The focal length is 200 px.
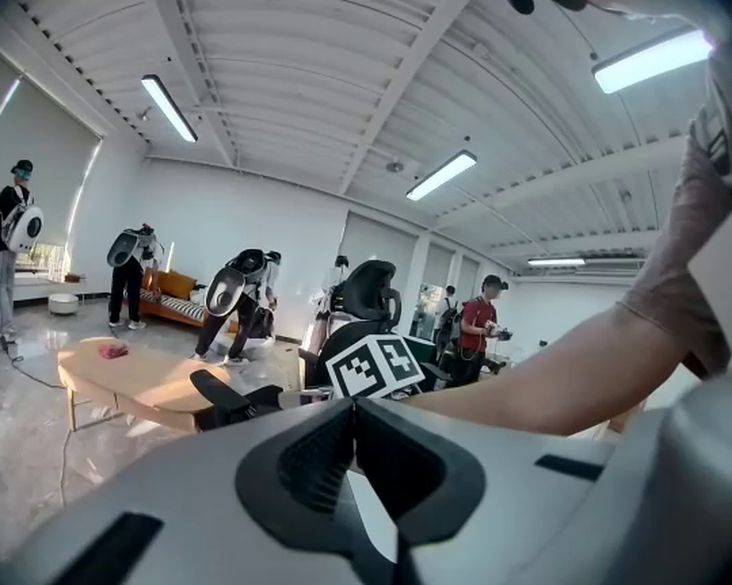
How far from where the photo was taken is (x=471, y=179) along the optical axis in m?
2.37

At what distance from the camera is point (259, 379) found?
1.88 meters

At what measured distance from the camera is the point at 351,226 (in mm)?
3697

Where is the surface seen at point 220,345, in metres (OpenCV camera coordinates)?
(-1.700, 0.622, 2.022)

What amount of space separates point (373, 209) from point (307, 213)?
4.045 feet

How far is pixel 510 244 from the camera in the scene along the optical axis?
386.7cm

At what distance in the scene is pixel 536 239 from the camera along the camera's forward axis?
10.667ft

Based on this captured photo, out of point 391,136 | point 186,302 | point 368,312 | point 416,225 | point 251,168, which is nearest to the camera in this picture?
point 368,312

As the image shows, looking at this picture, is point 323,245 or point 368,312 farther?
point 323,245

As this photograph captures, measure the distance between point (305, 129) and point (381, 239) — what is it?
7.578 ft

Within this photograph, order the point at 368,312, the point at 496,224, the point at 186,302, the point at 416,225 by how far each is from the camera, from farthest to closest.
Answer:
the point at 416,225 → the point at 496,224 → the point at 186,302 → the point at 368,312

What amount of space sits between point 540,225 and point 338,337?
3.98 m

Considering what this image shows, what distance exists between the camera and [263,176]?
3.04 m

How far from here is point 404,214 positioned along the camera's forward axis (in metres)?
3.68

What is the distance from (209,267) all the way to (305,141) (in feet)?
8.09

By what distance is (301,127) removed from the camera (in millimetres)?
2046

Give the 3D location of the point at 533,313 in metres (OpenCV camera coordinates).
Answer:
(4.156, 0.489, 4.304)

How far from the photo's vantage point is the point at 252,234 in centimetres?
306.6

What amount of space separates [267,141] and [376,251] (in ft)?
8.45

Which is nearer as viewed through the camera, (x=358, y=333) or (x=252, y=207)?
(x=358, y=333)

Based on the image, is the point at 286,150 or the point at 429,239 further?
the point at 429,239

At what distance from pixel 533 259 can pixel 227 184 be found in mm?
5947

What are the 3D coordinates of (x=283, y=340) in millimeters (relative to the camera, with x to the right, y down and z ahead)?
(-1412, 830, 3305)
